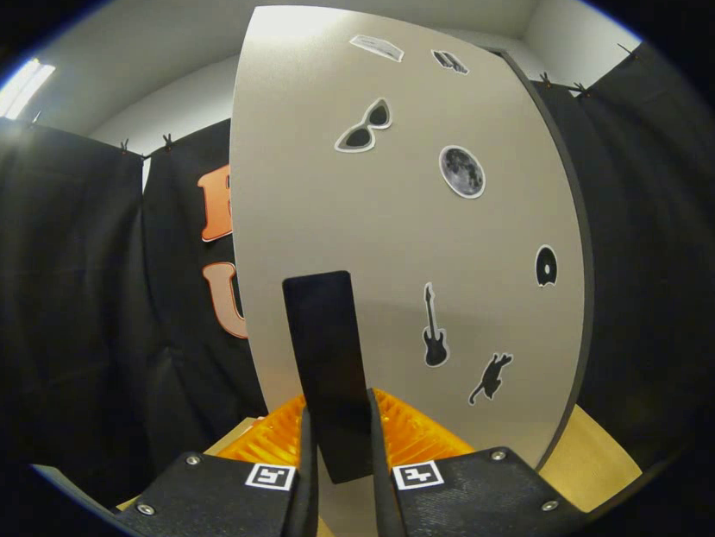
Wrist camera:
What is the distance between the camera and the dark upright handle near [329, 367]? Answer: 0.120 meters
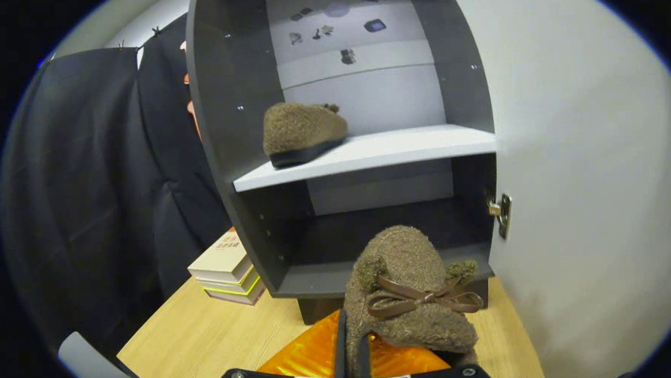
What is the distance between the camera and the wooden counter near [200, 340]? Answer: 0.358 meters
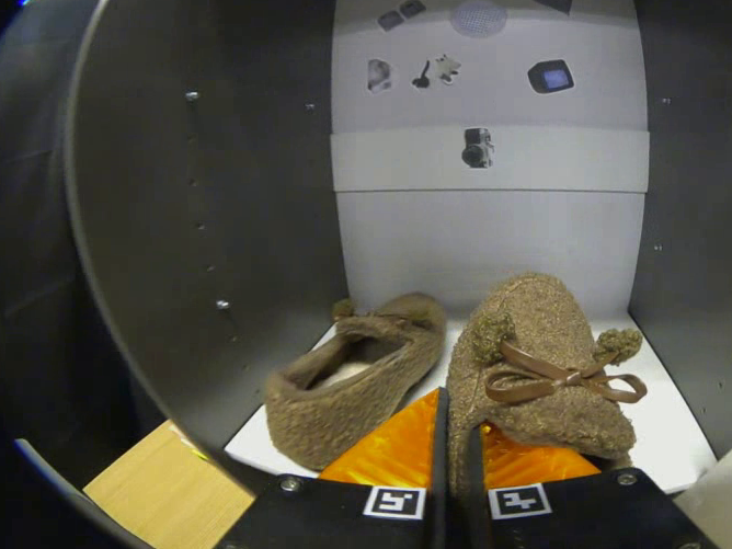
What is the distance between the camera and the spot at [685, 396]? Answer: 0.173 meters
